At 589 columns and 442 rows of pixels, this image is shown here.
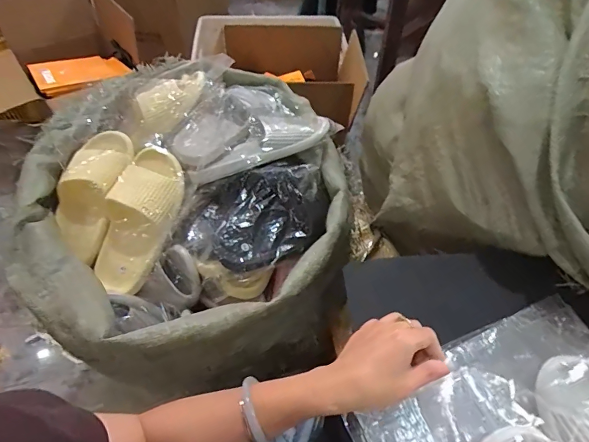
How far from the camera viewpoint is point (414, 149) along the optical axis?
0.61m

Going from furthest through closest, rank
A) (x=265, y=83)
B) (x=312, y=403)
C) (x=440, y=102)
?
(x=265, y=83)
(x=440, y=102)
(x=312, y=403)

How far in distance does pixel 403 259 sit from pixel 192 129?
464 millimetres

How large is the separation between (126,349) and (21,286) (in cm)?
22.4

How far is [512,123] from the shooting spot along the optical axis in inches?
17.79

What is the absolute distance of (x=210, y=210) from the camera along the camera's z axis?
729mm

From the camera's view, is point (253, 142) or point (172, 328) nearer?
point (172, 328)

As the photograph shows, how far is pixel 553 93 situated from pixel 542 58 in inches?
1.78

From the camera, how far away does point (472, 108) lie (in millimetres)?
503

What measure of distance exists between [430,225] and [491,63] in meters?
0.24

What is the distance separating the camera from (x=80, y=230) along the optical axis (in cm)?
70.1

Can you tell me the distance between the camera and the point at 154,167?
0.72 metres

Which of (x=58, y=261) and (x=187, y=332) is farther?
(x=58, y=261)

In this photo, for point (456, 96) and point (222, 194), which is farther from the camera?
point (222, 194)

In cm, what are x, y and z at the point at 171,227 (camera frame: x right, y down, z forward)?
(-21.5, 1.1, 69.7)

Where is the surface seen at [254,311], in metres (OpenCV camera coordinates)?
(-0.053, 0.121, 0.530)

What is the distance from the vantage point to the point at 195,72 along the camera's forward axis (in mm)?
799

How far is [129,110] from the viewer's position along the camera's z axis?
77.0cm

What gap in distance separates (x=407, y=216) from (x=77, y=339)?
511mm

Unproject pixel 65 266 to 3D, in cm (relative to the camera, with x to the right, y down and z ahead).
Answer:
(-35.4, 7.0, 61.4)

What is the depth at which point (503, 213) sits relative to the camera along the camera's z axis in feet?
1.66

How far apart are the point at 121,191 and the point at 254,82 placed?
1.386 feet

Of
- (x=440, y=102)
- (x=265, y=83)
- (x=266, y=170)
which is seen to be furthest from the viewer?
(x=265, y=83)
